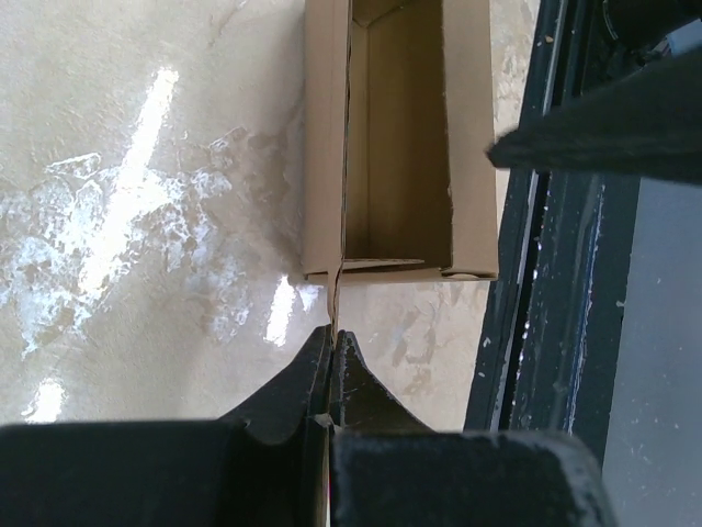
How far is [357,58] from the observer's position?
28.6cm

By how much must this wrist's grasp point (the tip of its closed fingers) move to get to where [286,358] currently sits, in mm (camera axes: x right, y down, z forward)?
(-34, 30, 107)

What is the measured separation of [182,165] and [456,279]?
16.0cm

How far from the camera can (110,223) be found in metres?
0.218

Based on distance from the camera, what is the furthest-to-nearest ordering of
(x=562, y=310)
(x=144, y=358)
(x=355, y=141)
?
(x=562, y=310) → (x=355, y=141) → (x=144, y=358)

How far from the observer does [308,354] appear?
115 mm

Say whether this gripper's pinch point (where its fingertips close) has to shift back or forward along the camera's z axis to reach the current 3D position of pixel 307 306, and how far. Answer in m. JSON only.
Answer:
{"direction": "forward", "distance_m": 0.115}

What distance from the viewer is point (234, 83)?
250mm

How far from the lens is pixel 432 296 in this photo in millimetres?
304

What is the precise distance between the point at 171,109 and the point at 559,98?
1.055ft

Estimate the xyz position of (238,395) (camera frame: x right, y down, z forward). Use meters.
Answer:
(-0.068, 0.073, 0.242)

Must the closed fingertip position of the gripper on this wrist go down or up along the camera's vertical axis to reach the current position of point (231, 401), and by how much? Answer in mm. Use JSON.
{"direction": "down", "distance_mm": 51}

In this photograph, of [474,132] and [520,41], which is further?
[520,41]

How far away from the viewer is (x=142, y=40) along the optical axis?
22.9 cm

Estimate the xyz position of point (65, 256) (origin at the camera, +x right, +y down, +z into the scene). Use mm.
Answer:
(-145, -5, 209)

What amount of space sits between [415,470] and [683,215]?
0.527m

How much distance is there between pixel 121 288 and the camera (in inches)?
8.62

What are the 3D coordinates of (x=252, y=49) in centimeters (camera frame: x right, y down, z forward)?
(-6.4, -13.1, 25.6)

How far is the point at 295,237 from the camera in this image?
0.262 m

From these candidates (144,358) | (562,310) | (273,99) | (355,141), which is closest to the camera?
(144,358)

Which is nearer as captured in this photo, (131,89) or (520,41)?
(131,89)

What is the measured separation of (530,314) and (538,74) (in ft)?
0.677

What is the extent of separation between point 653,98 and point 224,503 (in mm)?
121

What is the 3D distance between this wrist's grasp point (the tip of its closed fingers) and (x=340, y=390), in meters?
0.058

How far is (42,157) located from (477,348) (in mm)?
292

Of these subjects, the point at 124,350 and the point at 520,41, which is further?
the point at 520,41

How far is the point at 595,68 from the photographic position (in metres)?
0.387
